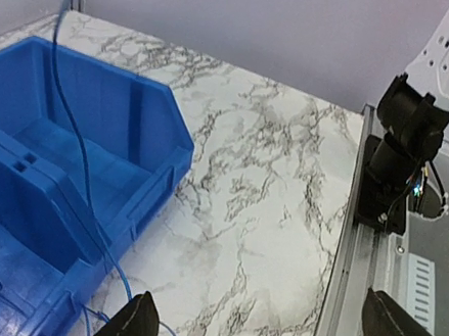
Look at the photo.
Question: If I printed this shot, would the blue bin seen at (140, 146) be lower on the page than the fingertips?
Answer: no

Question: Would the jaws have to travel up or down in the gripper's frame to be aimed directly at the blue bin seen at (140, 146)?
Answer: down

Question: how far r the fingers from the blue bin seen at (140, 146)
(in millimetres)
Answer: 293 mm

